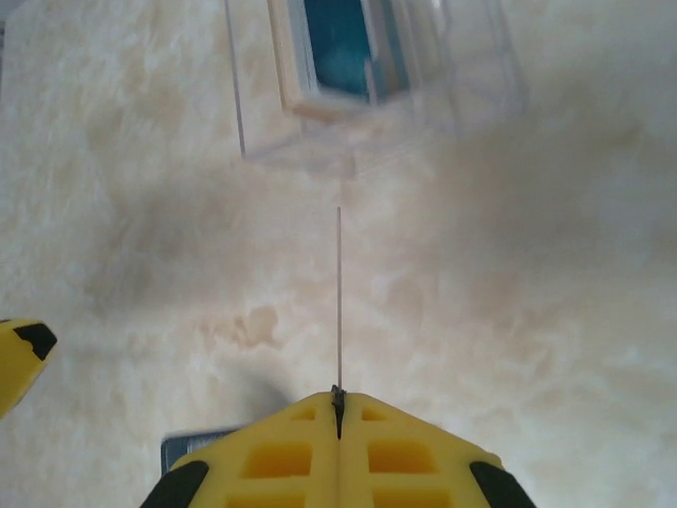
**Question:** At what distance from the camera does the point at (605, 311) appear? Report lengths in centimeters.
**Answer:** 16.5 centimeters.

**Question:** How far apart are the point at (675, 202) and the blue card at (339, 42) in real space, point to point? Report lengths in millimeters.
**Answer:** 147 millimeters.

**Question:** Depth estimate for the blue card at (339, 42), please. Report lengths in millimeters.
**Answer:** 177 millimeters.

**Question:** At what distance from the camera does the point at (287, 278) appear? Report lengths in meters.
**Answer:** 0.260 meters.

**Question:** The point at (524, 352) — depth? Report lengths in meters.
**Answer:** 0.181 meters.

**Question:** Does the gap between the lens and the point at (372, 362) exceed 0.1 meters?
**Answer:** Yes.

